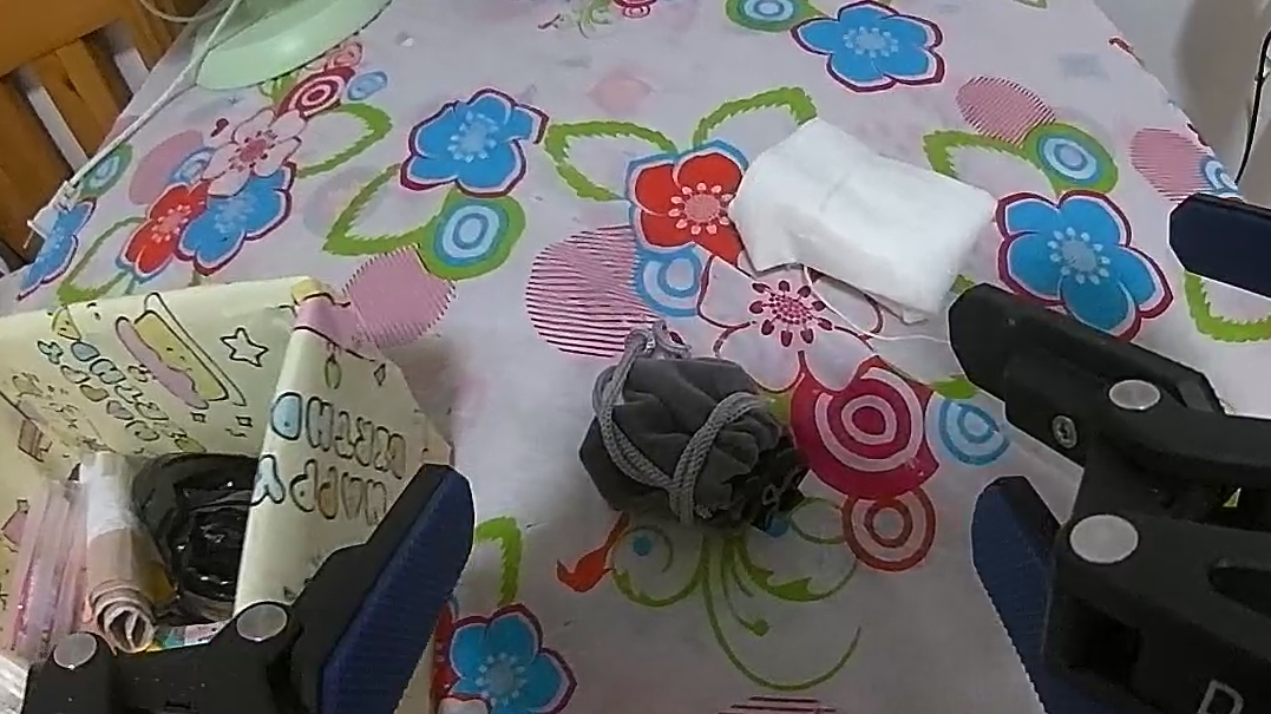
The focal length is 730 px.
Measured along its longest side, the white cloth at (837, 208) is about 0.086 meters.
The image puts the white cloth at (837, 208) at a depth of 0.264 meters.
